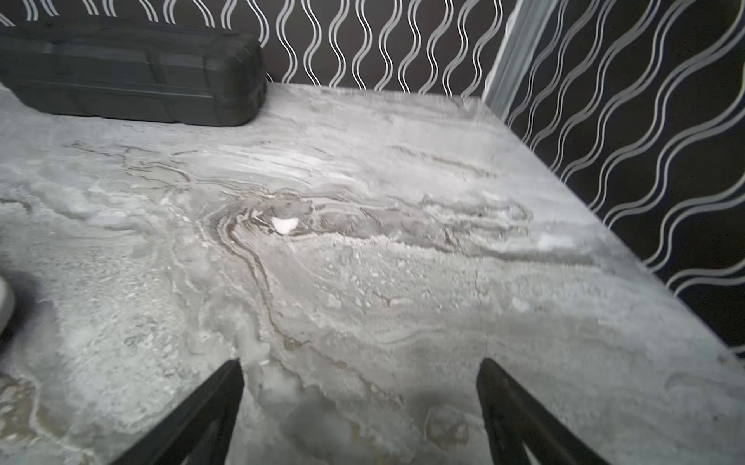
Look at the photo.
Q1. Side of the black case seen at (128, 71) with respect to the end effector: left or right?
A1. Left.

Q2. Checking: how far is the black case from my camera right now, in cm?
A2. 25.5 cm.

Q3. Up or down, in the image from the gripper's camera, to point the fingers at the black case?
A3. Up.

